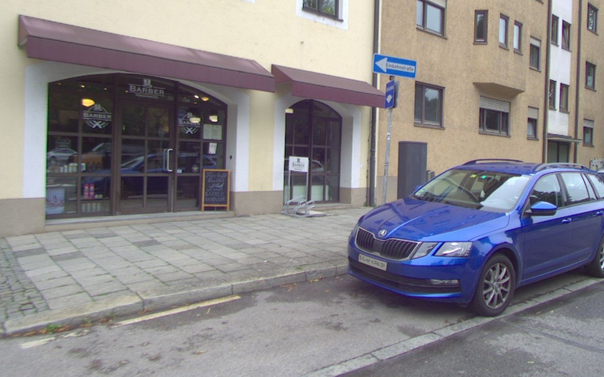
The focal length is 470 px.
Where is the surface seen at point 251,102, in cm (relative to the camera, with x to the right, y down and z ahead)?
(-106, -177, 1002)

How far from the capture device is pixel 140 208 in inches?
358

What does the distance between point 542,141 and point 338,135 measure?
11125 mm

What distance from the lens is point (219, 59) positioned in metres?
8.93

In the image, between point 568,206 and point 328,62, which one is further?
point 328,62

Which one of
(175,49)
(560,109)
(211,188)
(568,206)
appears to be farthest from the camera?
(560,109)

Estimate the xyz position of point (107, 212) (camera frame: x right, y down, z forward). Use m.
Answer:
(-3.49, 0.40, 8.72)

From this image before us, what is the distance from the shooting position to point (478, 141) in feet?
51.7

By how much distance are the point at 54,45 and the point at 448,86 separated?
442 inches

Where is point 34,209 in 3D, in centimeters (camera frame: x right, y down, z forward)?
(-420, 31, 769)

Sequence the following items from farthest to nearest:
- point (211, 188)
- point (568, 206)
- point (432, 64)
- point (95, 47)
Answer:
1. point (432, 64)
2. point (211, 188)
3. point (95, 47)
4. point (568, 206)

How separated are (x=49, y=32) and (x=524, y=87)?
15.4 meters

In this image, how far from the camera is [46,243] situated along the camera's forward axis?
6977 millimetres

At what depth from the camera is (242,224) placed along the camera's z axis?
8767mm

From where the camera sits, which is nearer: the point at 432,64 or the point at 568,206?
the point at 568,206

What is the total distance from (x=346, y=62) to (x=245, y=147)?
361 centimetres

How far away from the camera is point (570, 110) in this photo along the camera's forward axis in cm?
2090

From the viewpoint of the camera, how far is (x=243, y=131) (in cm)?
995

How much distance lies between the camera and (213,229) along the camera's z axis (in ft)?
27.1

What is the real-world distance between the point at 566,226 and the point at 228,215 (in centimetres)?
649

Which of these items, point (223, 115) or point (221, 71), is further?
point (223, 115)

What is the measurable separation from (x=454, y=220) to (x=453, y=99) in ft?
36.3

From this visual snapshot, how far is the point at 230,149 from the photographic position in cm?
1007
